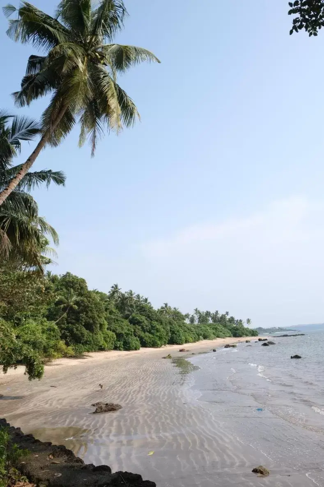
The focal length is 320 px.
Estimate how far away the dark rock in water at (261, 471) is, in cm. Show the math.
Endpoints: (252, 468), (269, 474)
Physical size ≈ 36.7 cm
Size in the image = √((269 − 252)² + (474 − 468)²) = 18 px
Depth = focal length × physical size ÷ size in the image = 320 × 36.7 ÷ 18 = 652.4 cm
